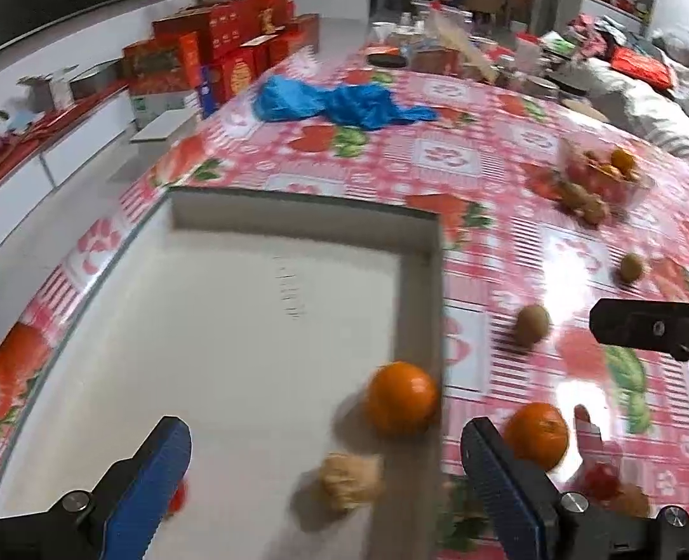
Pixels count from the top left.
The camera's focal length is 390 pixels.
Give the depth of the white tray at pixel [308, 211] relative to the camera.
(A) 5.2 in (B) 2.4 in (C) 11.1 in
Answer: C
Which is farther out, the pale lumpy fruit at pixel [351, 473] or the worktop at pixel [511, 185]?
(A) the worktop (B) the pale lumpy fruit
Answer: A
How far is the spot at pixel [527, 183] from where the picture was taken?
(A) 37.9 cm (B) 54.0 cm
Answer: A
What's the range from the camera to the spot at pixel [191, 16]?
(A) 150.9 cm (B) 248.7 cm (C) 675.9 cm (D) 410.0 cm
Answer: A
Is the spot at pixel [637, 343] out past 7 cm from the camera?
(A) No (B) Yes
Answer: B
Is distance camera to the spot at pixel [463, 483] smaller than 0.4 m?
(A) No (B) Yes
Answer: B
